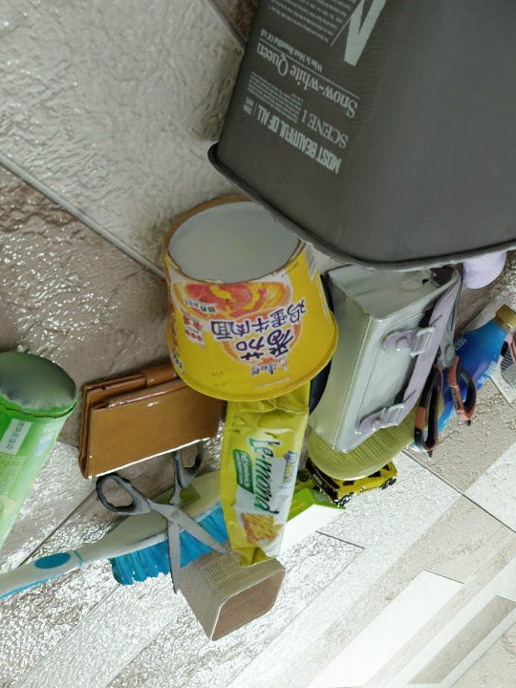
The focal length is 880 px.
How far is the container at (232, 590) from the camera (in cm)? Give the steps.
Opposite edges: (193, 612), (280, 562)
Physical size across the view ≈ 11.4 cm
Apparent size = √((280 − 193)² + (612 − 562)²) = 100 px
Depth = focal length × physical size / apparent size = 880 × 11.4 / 100 = 100.3 cm
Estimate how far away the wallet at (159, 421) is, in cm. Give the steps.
Opposite edges: (79, 452), (223, 404)
Physical size across the view ≈ 13.7 cm
Apparent size = √((223 − 79)² + (452 − 404)²) = 152 px
Depth = focal length × physical size / apparent size = 880 × 13.7 / 152 = 79.3 cm
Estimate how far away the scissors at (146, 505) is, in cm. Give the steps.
Opposite edges: (202, 444), (121, 584)
Physical size across the view ≈ 15.9 cm
Apparent size = √((202 − 121)² + (584 − 444)²) = 162 px
Depth = focal length × physical size / apparent size = 880 × 15.9 / 162 = 86.4 cm
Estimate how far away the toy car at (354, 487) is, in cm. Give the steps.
Opposite edges: (299, 477), (396, 480)
Physical size across the view ≈ 12.1 cm
Apparent size = √((396 − 299)² + (480 − 477)²) = 97 px
Depth = focal length × physical size / apparent size = 880 × 12.1 / 97 = 109.8 cm
